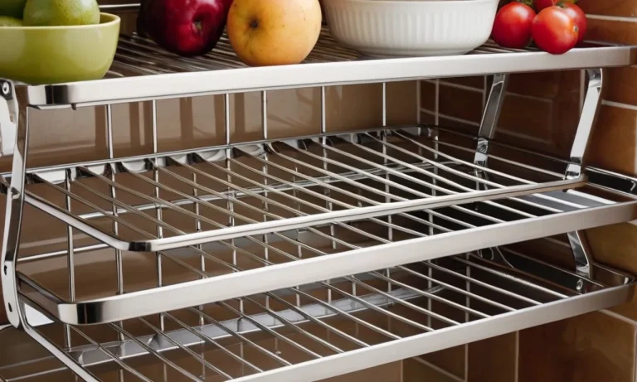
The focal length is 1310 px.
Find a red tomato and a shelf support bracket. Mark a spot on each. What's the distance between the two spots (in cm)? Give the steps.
Red tomato: at (555, 31), depth ≈ 133.5 cm
Shelf support bracket: at (577, 164), depth ≈ 146.7 cm
Difference in the image plane ≈ 14.2 cm
Depth difference = 146.7 - 133.5 = 13.2 cm
Distance = sqrt(difference in the image plane^2 + depth difference^2) = sqrt(14.2^2 + 13.2^2) = 19.4 cm
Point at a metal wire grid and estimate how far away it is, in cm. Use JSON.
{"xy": [280, 200], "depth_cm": 159.5}
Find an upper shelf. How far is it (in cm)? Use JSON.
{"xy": [318, 71], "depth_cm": 120.9}
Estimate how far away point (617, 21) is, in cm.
144.4
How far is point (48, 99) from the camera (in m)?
1.091
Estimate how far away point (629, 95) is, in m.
1.446
